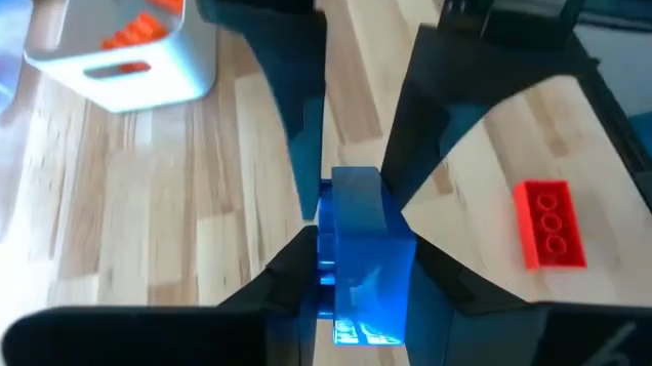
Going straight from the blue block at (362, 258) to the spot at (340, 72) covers 28.1 centimetres.
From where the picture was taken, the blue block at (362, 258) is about 7.7 centimetres away.
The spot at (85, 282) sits 27.2 centimetres from the camera.
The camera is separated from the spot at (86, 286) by 27.1 centimetres.
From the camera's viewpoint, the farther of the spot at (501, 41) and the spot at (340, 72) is the spot at (340, 72).
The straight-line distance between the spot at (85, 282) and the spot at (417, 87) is 30.3 centimetres.
